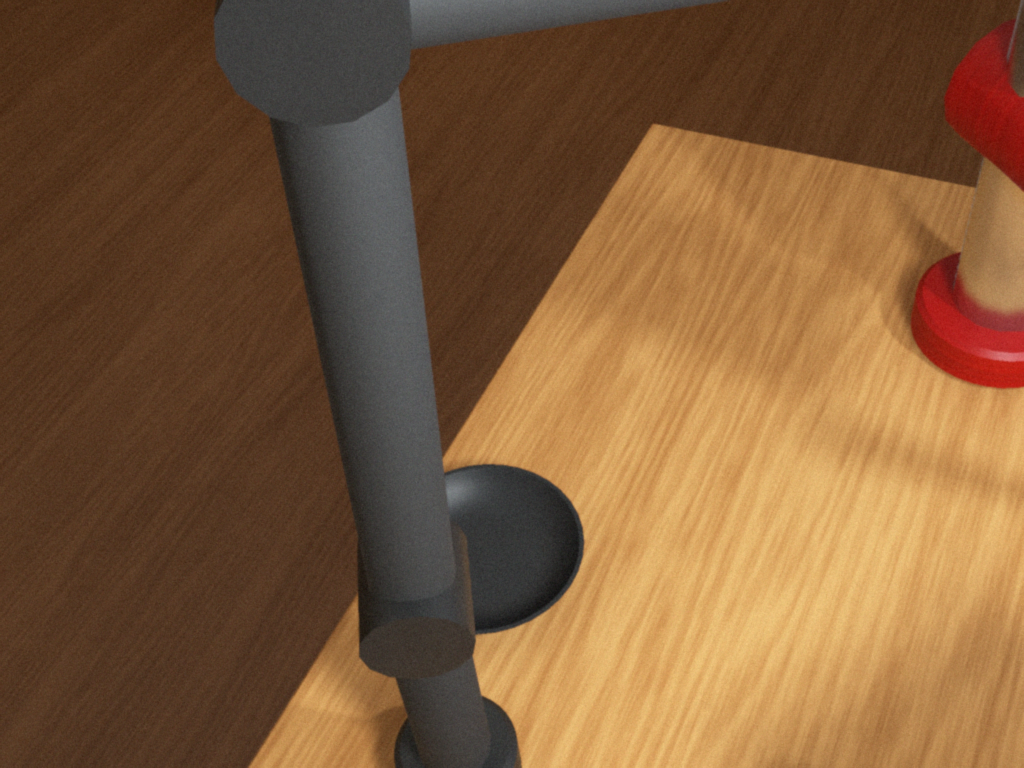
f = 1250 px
[request] What's the range from the camera to pixel x=176, y=353 (feet)?
[reply] 7.1 feet
[request] I'd like the distance from the camera to pixel x=495, y=284. I need it in feet.
[reply] 7.2 feet
[request] Looking at this photo, is pixel x=509, y=104 farther from the camera than pixel x=476, y=602? Return a boolean.
[reply] true
[request] Between pixel x=495, y=284 and pixel x=342, y=589, how far is it (feet)?
[reply] 2.2 feet
[request] How much is the distance from pixel x=476, y=602 to pixel x=932, y=415 (feet)?
[reply] 1.1 feet
[request] How far does the camera sit from pixel x=932, y=415 (feet)?
[reply] 2.8 feet
[request] Camera-to-pixel x=342, y=589 range (feet)?
[reply] 5.9 feet
